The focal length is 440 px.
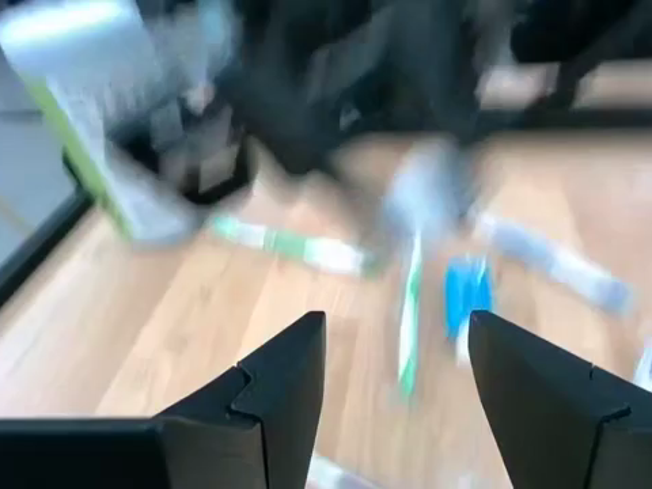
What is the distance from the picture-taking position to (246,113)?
0.142 meters

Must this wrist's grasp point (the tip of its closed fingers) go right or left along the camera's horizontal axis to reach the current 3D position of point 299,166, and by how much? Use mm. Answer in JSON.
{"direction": "left", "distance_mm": 27}

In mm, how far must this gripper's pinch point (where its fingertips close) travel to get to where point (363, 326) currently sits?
246

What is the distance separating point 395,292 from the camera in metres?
0.369

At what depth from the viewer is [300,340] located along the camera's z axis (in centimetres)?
8.7

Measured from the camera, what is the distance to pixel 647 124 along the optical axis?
1.547 feet

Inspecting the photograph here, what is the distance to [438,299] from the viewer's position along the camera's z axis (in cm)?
35.6

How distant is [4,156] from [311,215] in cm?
278.3

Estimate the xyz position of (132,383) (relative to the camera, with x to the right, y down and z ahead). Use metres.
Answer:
(-0.150, 0.108, 0.349)

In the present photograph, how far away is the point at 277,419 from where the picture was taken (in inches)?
2.61

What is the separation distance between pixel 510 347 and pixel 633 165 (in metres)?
0.465

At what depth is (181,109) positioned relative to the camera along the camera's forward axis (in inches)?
6.47

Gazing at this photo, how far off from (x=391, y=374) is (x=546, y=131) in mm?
362

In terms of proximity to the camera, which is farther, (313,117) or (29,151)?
(29,151)

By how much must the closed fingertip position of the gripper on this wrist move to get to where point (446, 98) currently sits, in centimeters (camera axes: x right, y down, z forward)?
(1.5, -5.9, 0.7)

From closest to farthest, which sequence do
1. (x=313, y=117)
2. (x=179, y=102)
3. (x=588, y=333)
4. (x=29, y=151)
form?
(x=313, y=117) → (x=179, y=102) → (x=588, y=333) → (x=29, y=151)

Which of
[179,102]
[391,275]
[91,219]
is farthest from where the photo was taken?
[91,219]

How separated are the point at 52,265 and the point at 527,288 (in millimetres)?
463

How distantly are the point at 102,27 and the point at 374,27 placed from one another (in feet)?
0.920

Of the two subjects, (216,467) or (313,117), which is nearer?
(216,467)

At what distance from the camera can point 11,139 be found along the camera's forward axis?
8.923ft

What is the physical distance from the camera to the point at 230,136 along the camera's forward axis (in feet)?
0.547

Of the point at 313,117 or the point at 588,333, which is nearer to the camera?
the point at 313,117

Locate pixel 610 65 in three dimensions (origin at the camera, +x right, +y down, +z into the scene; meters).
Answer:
(0.383, -0.240, 0.565)

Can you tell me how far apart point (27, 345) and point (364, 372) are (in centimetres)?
29.7

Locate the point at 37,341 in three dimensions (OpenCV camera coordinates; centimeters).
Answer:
(-25.1, 8.5, 39.6)

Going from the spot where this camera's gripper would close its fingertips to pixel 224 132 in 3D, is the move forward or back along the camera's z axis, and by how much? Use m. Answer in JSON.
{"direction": "forward", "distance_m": 0.058}
